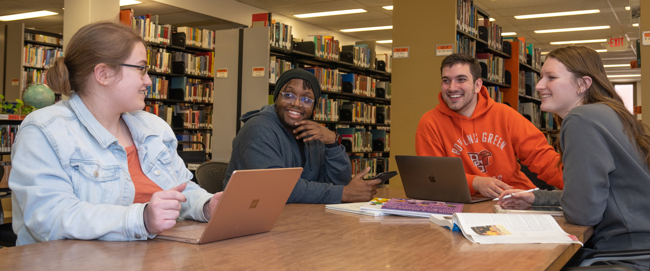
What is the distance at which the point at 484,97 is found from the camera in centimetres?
271

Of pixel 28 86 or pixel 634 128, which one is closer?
pixel 634 128

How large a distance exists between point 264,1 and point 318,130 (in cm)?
583

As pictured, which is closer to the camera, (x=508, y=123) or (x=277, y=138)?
(x=277, y=138)

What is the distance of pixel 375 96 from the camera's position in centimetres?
758

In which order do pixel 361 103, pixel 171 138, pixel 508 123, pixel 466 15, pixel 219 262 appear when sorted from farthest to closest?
pixel 361 103
pixel 466 15
pixel 508 123
pixel 171 138
pixel 219 262

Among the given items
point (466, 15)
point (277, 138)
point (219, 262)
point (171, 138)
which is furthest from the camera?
point (466, 15)

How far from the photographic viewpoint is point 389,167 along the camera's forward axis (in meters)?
4.68

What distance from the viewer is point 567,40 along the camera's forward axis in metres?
10.3

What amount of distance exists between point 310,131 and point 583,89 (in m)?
1.09

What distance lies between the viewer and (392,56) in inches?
171

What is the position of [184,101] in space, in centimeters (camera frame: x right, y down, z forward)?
(-186, -45, 629)

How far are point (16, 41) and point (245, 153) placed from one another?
7.15 meters

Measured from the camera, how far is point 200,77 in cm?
654

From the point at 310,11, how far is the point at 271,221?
7.22 meters

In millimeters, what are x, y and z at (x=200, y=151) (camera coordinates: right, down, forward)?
(-1370, 182, 5258)

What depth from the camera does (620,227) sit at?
1468 mm

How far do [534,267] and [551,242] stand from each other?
26 centimetres

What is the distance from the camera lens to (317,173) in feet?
7.48

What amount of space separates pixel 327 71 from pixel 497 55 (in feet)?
7.02

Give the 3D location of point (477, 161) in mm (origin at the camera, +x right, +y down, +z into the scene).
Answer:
(806, 136, 2518)

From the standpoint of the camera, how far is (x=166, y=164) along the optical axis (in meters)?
1.47

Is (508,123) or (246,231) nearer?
(246,231)
